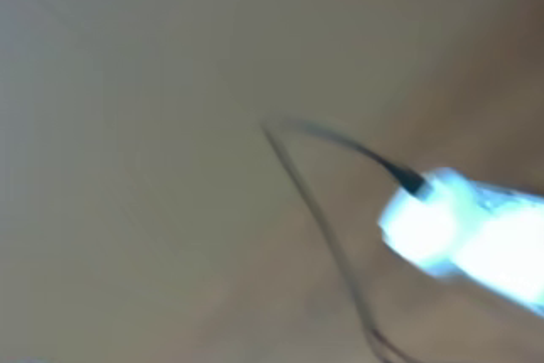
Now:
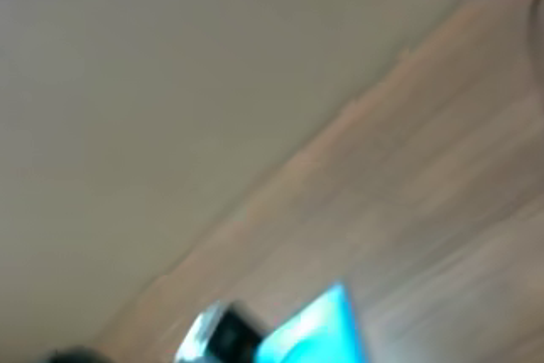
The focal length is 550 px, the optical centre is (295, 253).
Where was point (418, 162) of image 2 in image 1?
[272, 288]
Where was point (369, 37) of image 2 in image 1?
[258, 188]
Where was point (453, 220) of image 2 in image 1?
[277, 334]
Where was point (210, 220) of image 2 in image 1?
[142, 337]
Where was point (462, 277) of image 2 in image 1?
out of view
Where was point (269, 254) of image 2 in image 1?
out of view
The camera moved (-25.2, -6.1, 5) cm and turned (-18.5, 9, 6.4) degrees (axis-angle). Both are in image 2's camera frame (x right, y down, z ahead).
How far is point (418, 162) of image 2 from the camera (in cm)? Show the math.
Match in image 1: (272, 288)
Lens distortion: small
Corrected for the turn = (272, 288) rotated by (18.5, -9, -6.4) degrees = (175, 114)
Parallax in x = 175 - 418 = -243 px
Pixels from centre = 175 - 295 = -120 px
Depth = (focal length * move right - pixels from centre * move ahead) / parallax = (550 * (-25.2) - (-120) * 5) / (-243) = (-13860 - (-600)) / (-243) = -13260 / (-243) = 54.6 cm
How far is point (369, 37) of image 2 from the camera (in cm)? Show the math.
Match in image 1: (258, 188)
Lens distortion: small
Corrected for the turn = (258, 188) rotated by (18.5, -9, -6.4) degrees = (142, 0)
Parallax in x = 142 - 369 = -227 px
Pixels from centre = 142 - 295 = -153 px
Depth = (focal length * move right - pixels from centre * move ahead) / parallax = (550 * (-25.2) - (-153) * 5) / (-227) = (-13860 - (-765)) / (-227) = -13095 / (-227) = 57.7 cm
